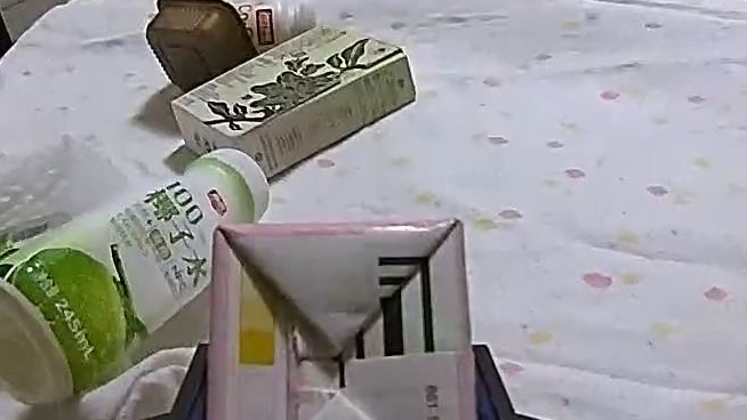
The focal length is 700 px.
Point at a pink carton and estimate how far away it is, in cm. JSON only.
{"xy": [343, 411], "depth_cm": 9.9}
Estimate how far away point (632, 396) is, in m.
0.23
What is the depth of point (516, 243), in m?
0.30
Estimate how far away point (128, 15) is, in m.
0.58
